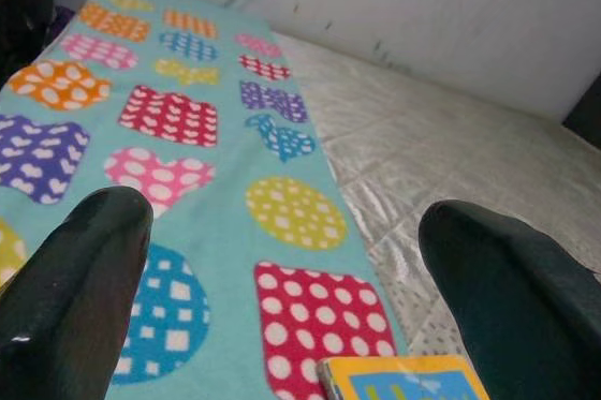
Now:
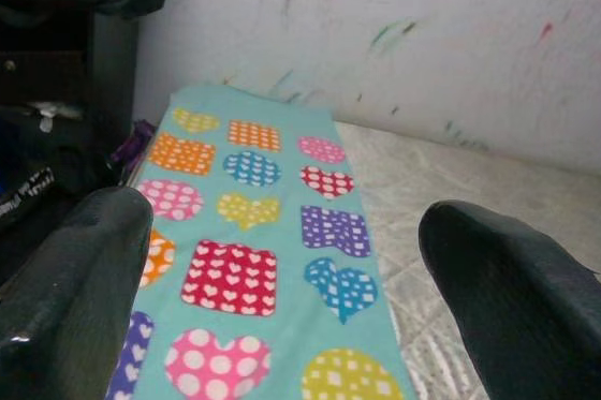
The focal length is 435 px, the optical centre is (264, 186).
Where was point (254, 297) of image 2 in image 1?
[196, 133]
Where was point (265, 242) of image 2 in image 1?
[205, 97]
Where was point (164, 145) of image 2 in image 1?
[94, 12]
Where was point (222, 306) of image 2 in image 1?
[163, 135]
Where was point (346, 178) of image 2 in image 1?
[282, 69]
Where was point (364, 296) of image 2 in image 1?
[302, 147]
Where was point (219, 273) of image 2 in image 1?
[159, 111]
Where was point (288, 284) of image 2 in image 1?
[229, 129]
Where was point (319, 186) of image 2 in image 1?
[257, 70]
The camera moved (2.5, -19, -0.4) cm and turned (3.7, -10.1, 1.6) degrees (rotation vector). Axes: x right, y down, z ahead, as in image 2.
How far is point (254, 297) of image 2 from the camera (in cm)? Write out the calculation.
In image 1: (196, 133)
Lens distortion: small
Corrected for the turn = (196, 133) rotated by (-3.7, 10.1, -1.6) degrees = (272, 163)
Parallax in y = 163 - 297 = -134 px
Pixels from centre = 163 - 186 = -23 px
Depth = (focal length * move down - pixels from centre * move ahead) / parallax = (435 * (-19) - (-23) * (-0.4)) / (-134) = (-8265 - 9.2) / (-134) = -8274.2 / (-134) = 61.7 cm
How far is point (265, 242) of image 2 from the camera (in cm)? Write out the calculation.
In image 1: (205, 97)
Lens distortion: small
Corrected for the turn = (205, 97) rotated by (-3.7, 10.1, -1.6) degrees = (280, 127)
Parallax in y = 127 - 242 = -115 px
Pixels from centre = 127 - 186 = -59 px
Depth = (focal length * move down - pixels from centre * move ahead) / parallax = (435 * (-19) - (-59) * (-0.4)) / (-115) = (-8265 - 23.6) / (-115) = -8288.6 / (-115) = 72.1 cm
